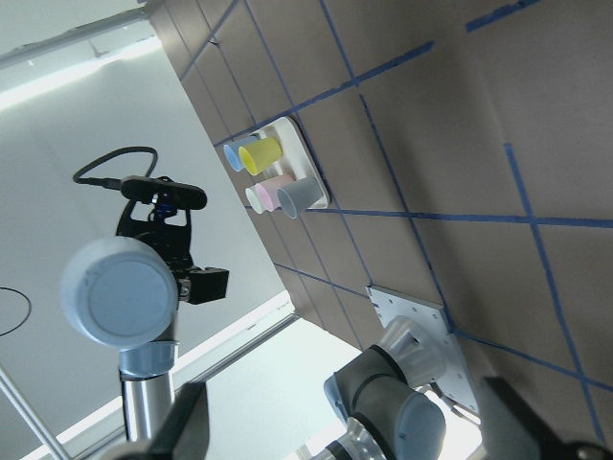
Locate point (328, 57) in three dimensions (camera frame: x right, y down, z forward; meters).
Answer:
(0.032, -0.283, 0.733)

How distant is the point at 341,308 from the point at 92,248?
987 mm

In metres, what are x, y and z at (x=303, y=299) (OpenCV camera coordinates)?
(-0.019, 0.243, 1.562)

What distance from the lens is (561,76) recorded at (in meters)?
0.427

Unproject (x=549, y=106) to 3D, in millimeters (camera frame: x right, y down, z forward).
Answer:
(246, -126, 454)

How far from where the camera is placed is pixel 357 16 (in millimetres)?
624

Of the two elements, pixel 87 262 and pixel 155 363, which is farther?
pixel 155 363

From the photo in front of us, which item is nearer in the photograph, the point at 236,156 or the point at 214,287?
the point at 214,287

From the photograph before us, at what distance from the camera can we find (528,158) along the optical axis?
50.7cm

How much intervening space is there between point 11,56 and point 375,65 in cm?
123.1

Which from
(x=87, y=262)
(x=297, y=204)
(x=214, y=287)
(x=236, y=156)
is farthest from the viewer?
(x=236, y=156)

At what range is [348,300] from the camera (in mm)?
1205

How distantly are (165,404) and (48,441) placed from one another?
117.0 centimetres

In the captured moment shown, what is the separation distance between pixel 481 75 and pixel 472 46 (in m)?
0.033

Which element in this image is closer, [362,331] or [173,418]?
[173,418]

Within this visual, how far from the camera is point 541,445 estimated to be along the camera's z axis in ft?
0.357

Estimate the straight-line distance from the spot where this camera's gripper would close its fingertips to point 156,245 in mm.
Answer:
339

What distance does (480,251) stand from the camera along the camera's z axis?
0.655 m

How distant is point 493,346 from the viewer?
745 mm

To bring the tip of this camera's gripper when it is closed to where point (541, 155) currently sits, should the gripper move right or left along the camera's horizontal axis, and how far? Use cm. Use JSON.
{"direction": "right", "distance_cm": 24.5}

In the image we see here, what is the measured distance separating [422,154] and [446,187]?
59 millimetres

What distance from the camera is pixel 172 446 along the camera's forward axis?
110mm

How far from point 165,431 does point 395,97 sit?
0.602 metres

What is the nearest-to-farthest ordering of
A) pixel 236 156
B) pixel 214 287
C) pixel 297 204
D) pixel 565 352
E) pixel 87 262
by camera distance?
1. pixel 87 262
2. pixel 214 287
3. pixel 565 352
4. pixel 297 204
5. pixel 236 156

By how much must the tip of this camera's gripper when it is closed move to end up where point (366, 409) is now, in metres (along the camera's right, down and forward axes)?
(0.088, 0.253, 0.609)

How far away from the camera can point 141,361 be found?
53.5 cm

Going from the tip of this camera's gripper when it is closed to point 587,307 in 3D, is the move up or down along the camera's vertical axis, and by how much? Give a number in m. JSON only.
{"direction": "down", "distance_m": 0.036}
